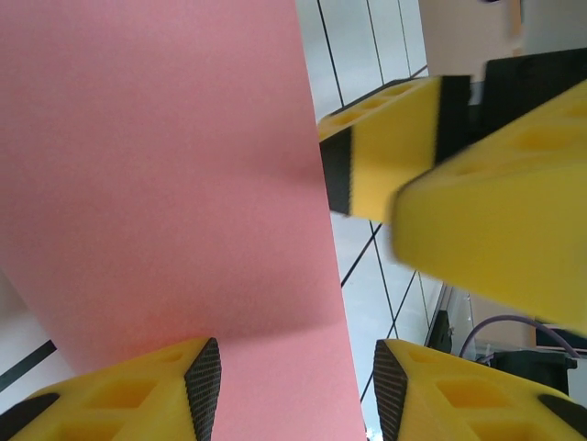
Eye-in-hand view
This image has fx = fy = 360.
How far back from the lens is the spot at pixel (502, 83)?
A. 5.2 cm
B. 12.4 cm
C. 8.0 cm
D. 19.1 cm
B
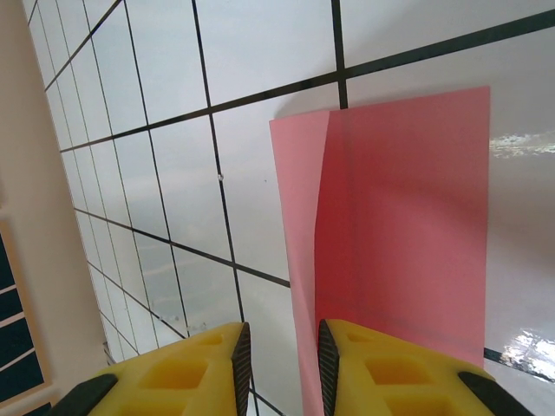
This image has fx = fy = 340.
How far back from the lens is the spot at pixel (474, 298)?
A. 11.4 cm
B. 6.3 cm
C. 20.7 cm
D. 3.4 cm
A
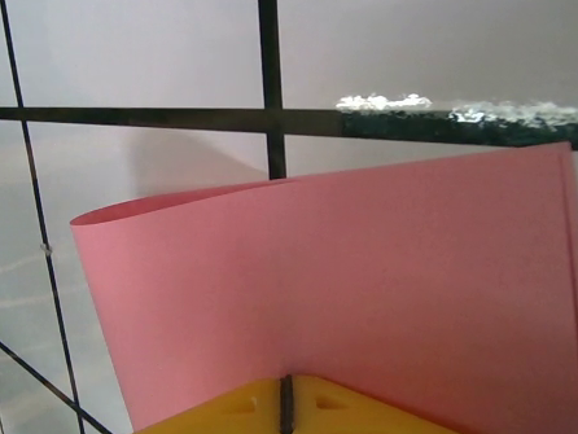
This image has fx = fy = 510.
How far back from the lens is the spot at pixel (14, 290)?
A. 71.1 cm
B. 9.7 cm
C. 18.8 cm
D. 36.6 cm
C
